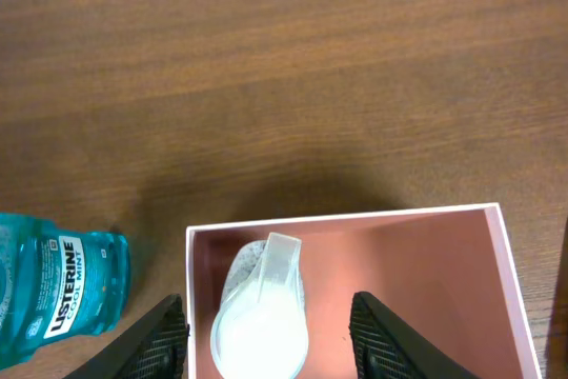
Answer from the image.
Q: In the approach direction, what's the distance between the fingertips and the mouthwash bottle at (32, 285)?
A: 2.5 in
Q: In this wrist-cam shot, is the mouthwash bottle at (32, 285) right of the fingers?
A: No
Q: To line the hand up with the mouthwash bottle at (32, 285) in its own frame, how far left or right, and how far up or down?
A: 4.8 in left; 1.9 in down
